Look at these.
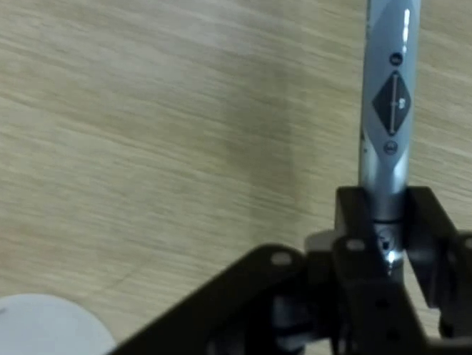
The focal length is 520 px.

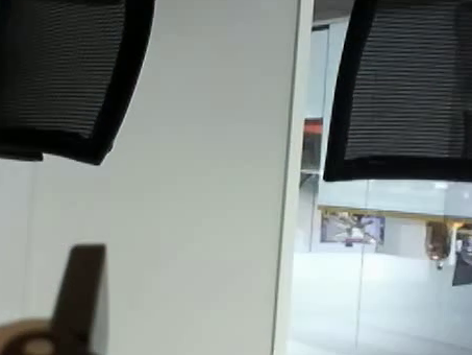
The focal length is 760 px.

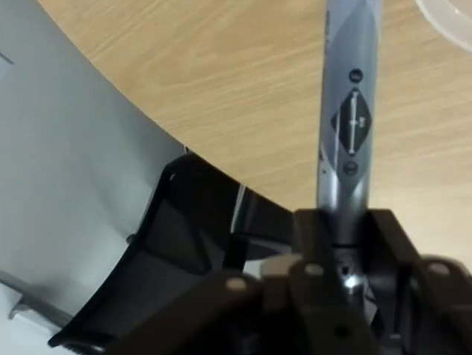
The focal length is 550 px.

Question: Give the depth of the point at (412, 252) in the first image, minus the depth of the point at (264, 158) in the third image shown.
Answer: -0.451 m

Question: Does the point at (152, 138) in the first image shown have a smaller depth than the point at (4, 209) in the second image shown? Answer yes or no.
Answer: yes

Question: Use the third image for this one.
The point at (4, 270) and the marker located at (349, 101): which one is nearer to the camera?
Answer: the marker located at (349, 101)

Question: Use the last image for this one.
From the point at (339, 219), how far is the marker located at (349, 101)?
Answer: 0.033 m

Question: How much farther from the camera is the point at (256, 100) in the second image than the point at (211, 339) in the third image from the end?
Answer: 1.701 m

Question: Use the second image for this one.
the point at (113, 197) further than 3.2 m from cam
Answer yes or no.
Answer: no

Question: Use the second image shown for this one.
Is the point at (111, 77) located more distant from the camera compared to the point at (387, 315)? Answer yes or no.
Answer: no

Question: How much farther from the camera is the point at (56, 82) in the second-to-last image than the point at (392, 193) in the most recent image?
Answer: 0.539 m

